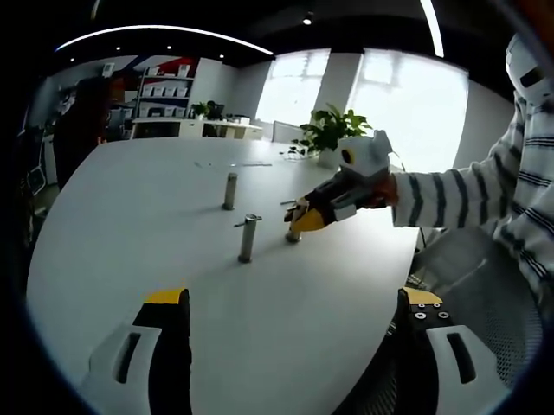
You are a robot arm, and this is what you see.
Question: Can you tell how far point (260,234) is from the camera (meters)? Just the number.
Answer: 0.288

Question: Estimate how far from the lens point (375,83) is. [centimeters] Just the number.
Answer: 205.9

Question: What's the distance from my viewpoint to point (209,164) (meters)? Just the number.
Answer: 0.528

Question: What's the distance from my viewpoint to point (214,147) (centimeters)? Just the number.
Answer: 77.1

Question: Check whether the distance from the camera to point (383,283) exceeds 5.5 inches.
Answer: Yep.

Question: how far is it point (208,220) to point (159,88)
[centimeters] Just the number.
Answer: 519.5

